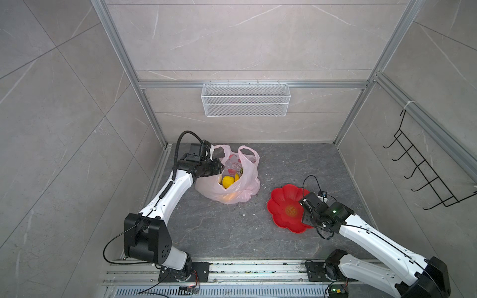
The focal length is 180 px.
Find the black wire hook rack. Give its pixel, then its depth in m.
(417, 161), 0.713 m
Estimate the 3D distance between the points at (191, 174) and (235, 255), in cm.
45.5
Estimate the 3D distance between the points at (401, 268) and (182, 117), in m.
1.129
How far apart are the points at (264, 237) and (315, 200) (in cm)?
34.9
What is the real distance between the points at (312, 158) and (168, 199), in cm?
93.8
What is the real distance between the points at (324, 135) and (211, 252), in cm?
100.3
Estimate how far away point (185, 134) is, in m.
0.670
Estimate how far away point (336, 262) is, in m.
0.642
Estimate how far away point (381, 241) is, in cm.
46.4
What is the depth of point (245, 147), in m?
0.926
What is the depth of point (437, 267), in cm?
40.2
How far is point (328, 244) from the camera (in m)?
0.821
